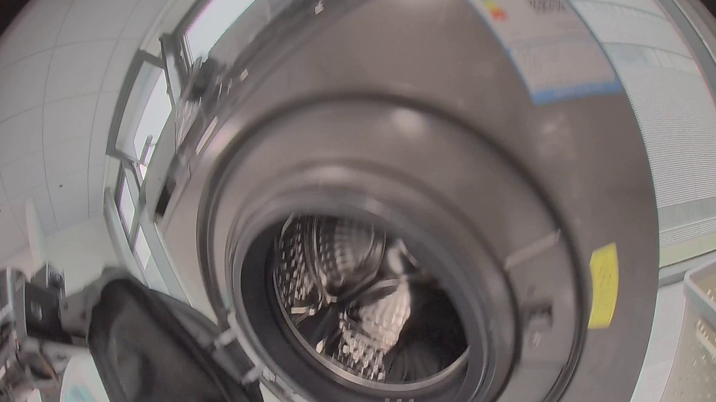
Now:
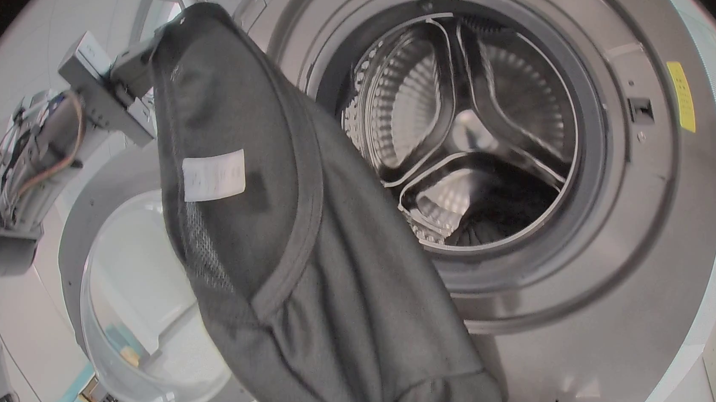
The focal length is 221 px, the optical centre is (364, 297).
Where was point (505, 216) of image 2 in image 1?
[438, 333]
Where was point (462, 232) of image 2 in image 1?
[397, 352]
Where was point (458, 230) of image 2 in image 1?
[395, 348]
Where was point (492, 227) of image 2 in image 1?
[424, 347]
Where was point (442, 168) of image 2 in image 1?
[380, 290]
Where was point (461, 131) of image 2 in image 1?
[394, 259]
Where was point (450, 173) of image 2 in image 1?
[387, 293]
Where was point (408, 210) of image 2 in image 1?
[352, 322]
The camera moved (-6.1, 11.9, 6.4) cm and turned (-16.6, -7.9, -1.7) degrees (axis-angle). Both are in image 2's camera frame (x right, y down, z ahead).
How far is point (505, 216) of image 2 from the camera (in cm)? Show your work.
In image 1: (438, 333)
Lens distortion: too large to triangulate
Depth by eye ≈ 37.9 cm
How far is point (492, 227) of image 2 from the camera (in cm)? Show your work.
In image 1: (424, 347)
Lens distortion: too large to triangulate
Depth by eye ≈ 38.9 cm
